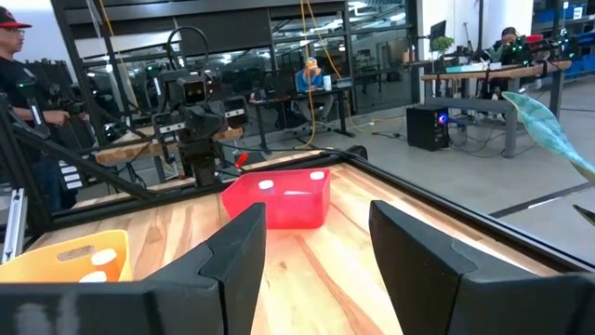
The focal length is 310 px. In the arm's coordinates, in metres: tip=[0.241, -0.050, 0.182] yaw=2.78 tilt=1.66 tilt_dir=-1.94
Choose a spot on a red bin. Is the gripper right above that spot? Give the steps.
Red bin: at (278, 197)
Where the gripper would land: below the picture
Error right in the picture ≈ -0.055 m
Error up in the picture ≈ 0.367 m
Picture right, in the arm's axes = (cos(yaw), sin(yaw)) = (cos(2.78), sin(2.78)) = (-0.935, 0.354)
Picture up, in the arm's axes = (-sin(yaw), cos(yaw)) = (-0.354, -0.935)
Move = error right × picture right + error up × picture up = -0.055 × (-0.935, 0.354) + 0.367 × (-0.354, -0.935) = (-0.078, -0.363) m
Goal = tip + move = (0.241, -0.050) + (-0.078, -0.363) = (0.163, -0.413) m
Distance to move = √((-0.078)² + (-0.363)²) = 0.371 m
Lined up (within 0.02 m)? 0.371 ≥ 0.02, so no
